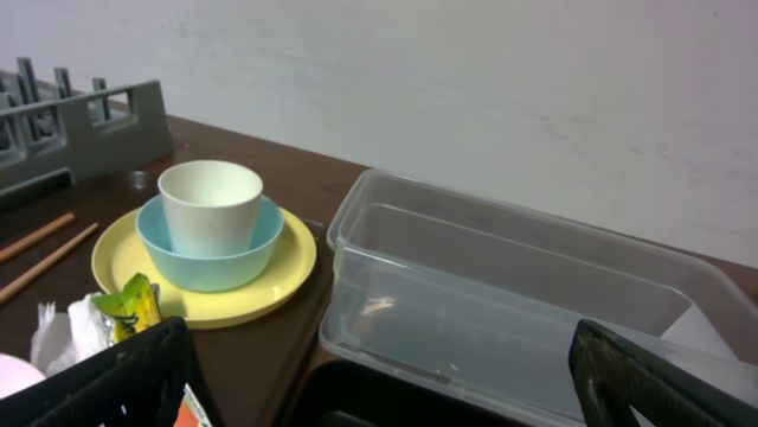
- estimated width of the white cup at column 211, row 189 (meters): 0.07
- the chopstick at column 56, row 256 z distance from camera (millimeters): 318
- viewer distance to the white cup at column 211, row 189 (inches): 13
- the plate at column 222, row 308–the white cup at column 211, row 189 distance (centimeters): 10
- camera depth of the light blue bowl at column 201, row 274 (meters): 0.30
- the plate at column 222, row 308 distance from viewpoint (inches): 12
